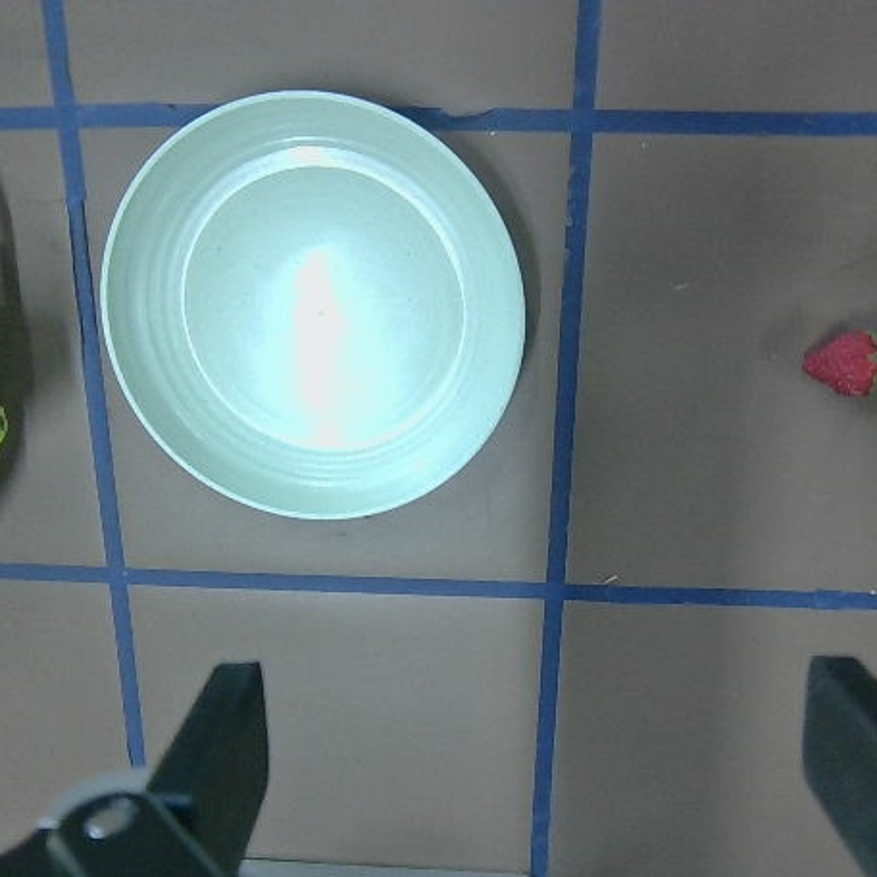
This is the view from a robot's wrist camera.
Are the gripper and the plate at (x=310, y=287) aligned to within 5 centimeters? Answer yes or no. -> No.
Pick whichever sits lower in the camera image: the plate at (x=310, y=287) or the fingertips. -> The fingertips.
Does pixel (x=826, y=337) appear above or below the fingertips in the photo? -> Above.
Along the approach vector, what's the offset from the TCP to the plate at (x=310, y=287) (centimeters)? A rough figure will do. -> 29 centimeters.
